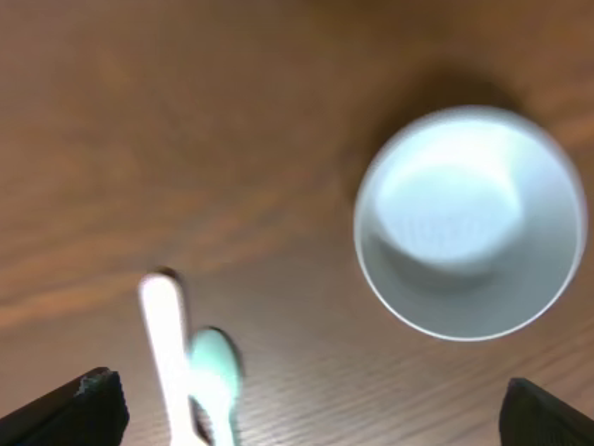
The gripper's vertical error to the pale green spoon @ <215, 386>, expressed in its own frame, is 0.14m down.
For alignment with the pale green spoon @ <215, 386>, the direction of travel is left.
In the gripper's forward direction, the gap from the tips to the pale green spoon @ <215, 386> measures 0.16m.
